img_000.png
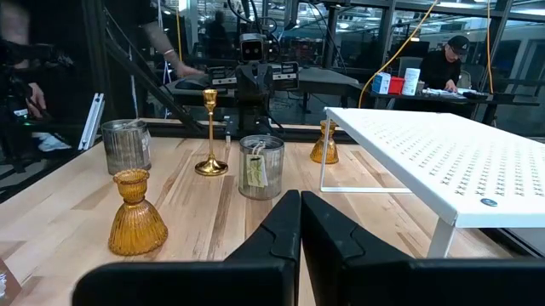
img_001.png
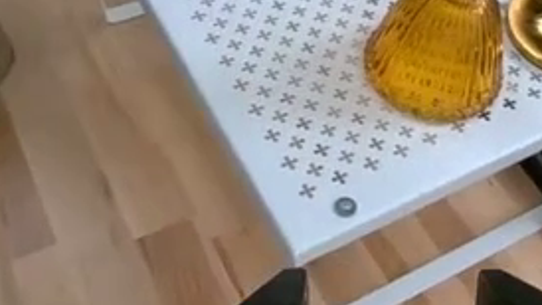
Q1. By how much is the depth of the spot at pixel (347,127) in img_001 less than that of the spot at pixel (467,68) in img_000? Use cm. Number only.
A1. 281.9

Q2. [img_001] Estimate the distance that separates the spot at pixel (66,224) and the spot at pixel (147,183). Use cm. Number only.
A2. 5.8

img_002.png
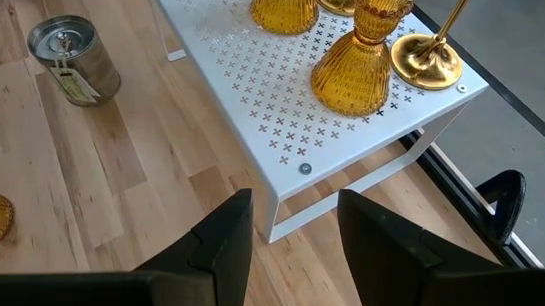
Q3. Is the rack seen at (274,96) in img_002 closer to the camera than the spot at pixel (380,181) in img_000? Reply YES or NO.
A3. YES.

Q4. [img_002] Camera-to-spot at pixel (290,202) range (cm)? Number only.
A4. 39.8

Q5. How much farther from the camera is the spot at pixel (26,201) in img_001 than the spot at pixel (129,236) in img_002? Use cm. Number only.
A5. 8.0

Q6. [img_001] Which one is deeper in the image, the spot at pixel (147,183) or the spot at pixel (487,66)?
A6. spot at pixel (147,183)

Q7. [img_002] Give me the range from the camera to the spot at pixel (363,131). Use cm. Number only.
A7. 26.7

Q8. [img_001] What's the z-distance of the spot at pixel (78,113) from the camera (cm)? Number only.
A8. 48.7

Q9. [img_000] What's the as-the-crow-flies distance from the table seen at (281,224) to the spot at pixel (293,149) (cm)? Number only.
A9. 64.7

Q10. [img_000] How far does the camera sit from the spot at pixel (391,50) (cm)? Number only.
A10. 329.0

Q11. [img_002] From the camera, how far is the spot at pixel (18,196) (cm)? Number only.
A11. 37.6

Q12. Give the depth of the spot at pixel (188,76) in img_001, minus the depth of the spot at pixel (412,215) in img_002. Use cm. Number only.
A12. -8.8

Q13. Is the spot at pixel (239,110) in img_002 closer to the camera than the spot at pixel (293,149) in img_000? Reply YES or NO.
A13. YES.

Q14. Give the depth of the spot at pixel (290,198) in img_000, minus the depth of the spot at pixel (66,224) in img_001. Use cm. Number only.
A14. -33.8

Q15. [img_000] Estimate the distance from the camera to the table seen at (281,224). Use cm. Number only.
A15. 7.5

